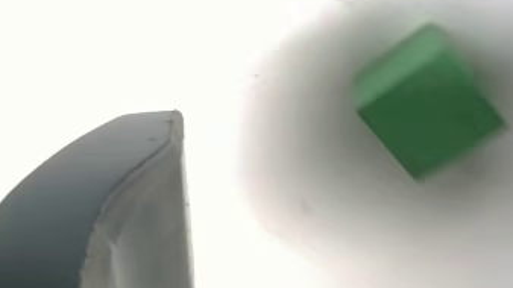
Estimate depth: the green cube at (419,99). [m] Around 0.224 m.
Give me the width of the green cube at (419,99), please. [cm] Probably around 4.0 cm.
